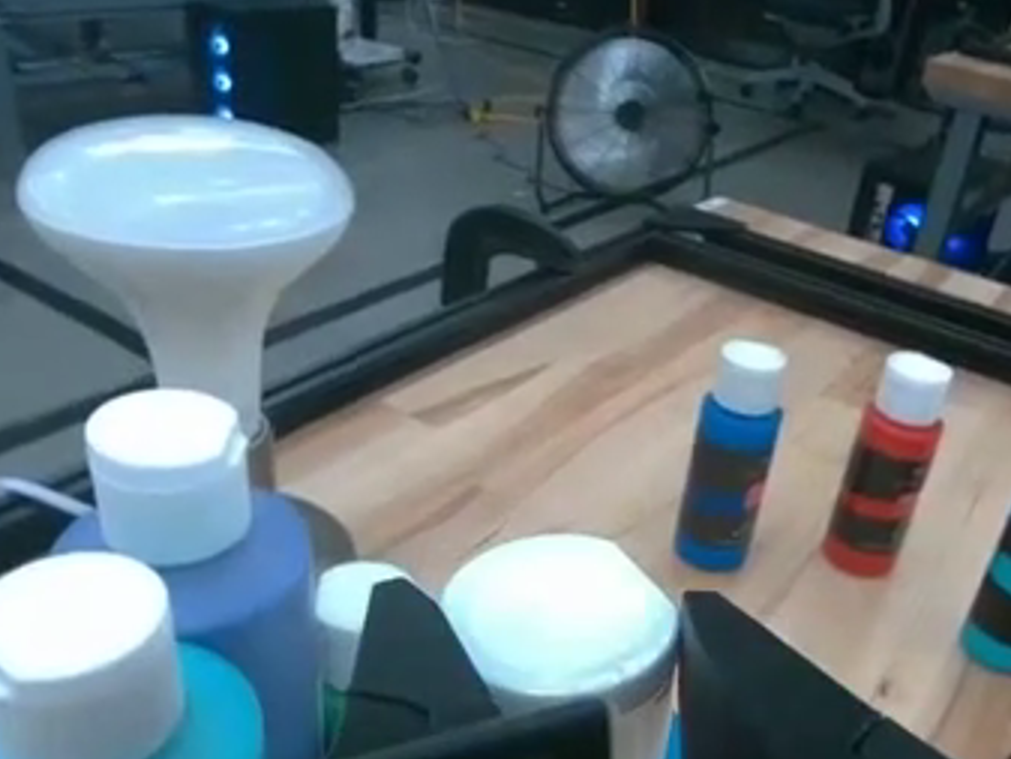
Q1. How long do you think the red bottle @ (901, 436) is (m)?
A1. 0.102 m

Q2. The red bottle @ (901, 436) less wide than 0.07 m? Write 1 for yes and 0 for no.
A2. 1

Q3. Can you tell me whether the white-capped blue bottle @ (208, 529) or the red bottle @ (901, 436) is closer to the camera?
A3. The white-capped blue bottle

